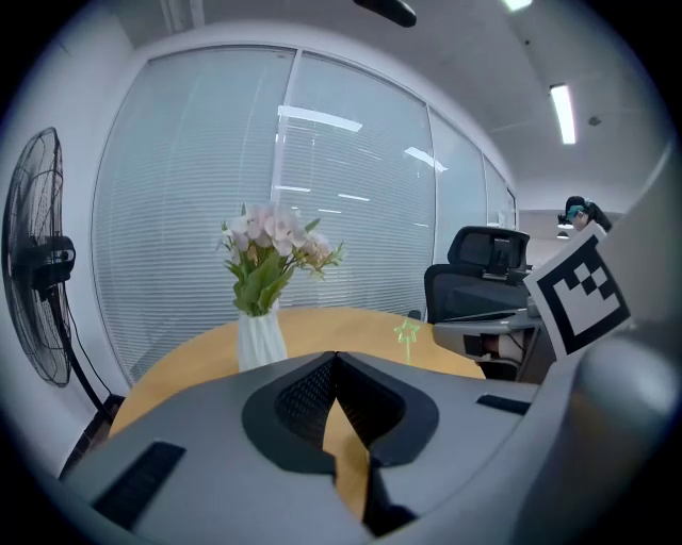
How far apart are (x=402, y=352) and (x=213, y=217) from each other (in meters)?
0.925

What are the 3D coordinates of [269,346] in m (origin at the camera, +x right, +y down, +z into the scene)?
(-0.089, 0.092, 0.181)

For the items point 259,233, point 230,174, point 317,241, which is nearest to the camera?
point 259,233

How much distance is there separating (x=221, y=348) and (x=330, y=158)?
3.163ft

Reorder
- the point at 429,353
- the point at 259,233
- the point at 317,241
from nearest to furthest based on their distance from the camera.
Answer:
1. the point at 259,233
2. the point at 317,241
3. the point at 429,353

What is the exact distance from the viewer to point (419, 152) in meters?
0.963

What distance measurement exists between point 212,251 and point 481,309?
3.929 ft

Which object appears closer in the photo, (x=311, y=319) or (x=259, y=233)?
(x=259, y=233)

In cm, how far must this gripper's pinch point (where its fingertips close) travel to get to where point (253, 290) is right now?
12.1

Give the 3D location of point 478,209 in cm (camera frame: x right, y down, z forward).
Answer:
(153.7, -70.6, 139.0)

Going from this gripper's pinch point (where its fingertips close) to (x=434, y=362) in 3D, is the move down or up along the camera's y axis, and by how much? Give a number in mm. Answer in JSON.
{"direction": "down", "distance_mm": 212}

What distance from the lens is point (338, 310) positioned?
0.798 meters

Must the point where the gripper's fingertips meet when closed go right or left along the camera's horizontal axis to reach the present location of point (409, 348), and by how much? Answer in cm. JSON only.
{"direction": "right", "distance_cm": 22.1}

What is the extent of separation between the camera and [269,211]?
5.95 inches

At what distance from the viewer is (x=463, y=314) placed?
0.591m

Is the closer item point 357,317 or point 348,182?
point 357,317

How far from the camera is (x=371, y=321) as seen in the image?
26.82 inches

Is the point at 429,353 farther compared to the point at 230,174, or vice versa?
the point at 230,174

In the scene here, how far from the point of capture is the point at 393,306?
1.049 meters

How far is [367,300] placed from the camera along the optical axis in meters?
0.955

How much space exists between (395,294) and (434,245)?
0.508 meters

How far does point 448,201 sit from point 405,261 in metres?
0.712

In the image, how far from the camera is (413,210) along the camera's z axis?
3.291 feet

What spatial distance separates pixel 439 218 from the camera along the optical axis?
3.671 ft

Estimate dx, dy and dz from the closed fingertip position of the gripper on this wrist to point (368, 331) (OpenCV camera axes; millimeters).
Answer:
(99, 174, 482)

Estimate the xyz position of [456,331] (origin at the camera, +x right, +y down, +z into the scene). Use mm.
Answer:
(112, 57, 130)

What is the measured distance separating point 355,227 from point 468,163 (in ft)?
5.312
